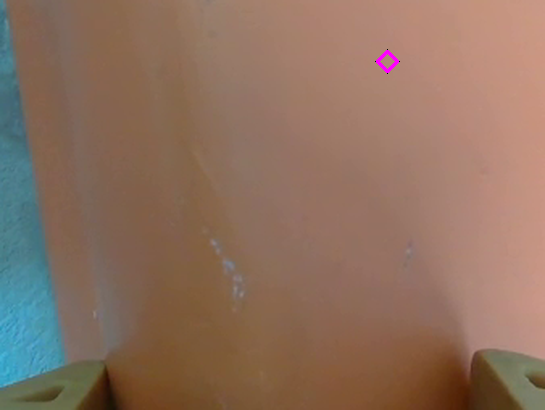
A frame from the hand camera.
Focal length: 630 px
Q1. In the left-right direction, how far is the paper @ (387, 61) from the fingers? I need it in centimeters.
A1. Just about 1.2 cm to the right.

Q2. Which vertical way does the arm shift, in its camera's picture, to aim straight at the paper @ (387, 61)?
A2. That's a move up.

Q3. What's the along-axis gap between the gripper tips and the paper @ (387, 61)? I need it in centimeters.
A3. 0.6 cm along the approach axis.

